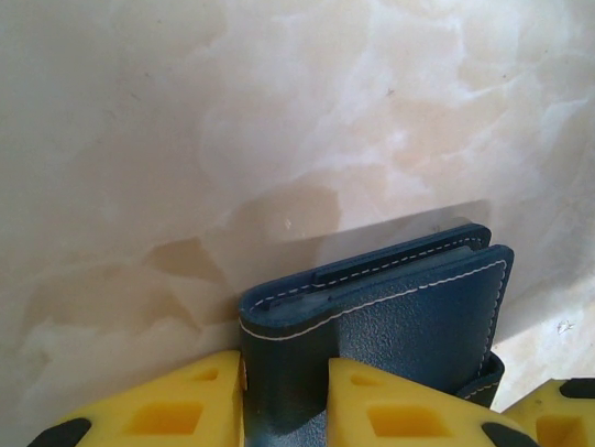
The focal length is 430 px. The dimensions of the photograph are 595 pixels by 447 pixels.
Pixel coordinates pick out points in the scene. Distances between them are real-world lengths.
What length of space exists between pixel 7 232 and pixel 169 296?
29mm

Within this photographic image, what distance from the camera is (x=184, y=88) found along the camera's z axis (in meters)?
0.066

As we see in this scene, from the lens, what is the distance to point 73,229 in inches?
2.56

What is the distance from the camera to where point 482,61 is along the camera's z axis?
0.326 ft

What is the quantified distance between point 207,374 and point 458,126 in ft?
0.258

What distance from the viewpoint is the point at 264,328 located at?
79 millimetres

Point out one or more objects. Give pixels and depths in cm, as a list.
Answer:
- leather [410,326]: 9.9 cm

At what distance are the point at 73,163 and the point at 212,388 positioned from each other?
43 mm

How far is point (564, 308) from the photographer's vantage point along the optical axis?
18.0 cm

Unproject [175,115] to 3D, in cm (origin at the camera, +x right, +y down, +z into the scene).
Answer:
(-1.9, -1.7, 6.7)

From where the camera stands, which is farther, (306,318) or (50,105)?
(306,318)

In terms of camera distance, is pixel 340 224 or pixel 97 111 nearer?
pixel 97 111

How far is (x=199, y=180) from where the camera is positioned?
0.073m

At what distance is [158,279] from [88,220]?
0.054 ft

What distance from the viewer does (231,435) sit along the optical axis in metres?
0.070

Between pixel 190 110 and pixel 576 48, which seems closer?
pixel 190 110

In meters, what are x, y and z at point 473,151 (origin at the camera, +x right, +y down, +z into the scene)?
(0.044, -0.018, 0.110)

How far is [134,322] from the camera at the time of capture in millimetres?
77
